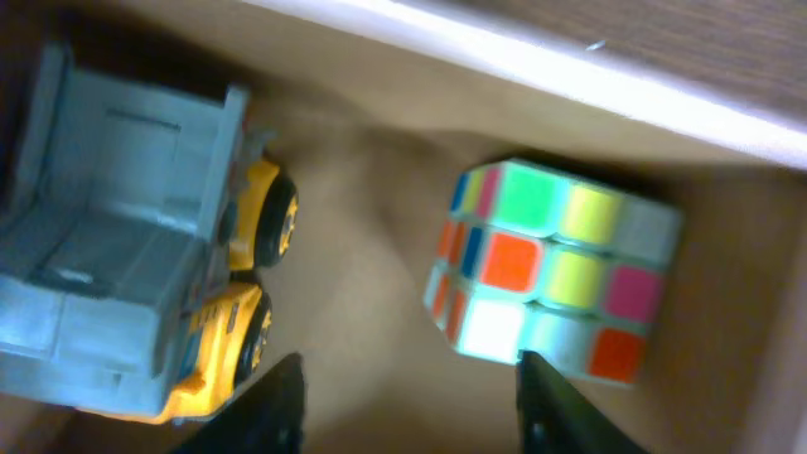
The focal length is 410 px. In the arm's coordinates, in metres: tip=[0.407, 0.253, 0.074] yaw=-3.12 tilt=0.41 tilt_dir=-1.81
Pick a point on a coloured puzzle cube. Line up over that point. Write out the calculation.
Coloured puzzle cube: pixel (556, 247)
Going straight down, the gripper lands at: (379, 302)
Gap right in the picture ≈ 0.047 m
Gap up in the picture ≈ 0.028 m
Picture right, in the arm's axes = (cos(yaw), sin(yaw)) = (cos(-3.12), sin(-3.12)) = (-1.000, -0.022)
Picture up, in the arm's axes = (-sin(yaw), cos(yaw)) = (0.022, -1.000)
Move = gap right · picture right + gap up · picture up = 0.047 · (-1.000, -0.022) + 0.028 · (0.022, -1.000) = (-0.046, -0.029) m
New position = tip + move = (0.407, 0.253) + (-0.046, -0.029) = (0.361, 0.224) m
Length of the move = √((-0.046)² + (-0.029)²) = 0.054 m
Lined up to begin with (within 0.02 m)? 0.054 ≥ 0.02, so no
